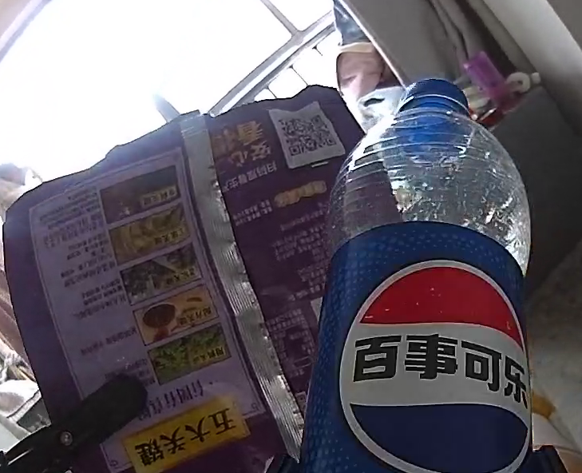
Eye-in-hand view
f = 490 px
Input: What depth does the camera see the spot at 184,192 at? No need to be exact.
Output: Maybe 213 mm.
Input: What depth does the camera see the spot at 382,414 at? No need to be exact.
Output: Maybe 94 mm.
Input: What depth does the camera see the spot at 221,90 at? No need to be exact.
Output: Maybe 2517 mm.
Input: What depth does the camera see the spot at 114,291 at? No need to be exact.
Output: Maybe 199 mm.
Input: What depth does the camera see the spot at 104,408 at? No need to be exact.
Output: Maybe 178 mm.
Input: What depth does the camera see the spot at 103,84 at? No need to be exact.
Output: Maybe 2471 mm.
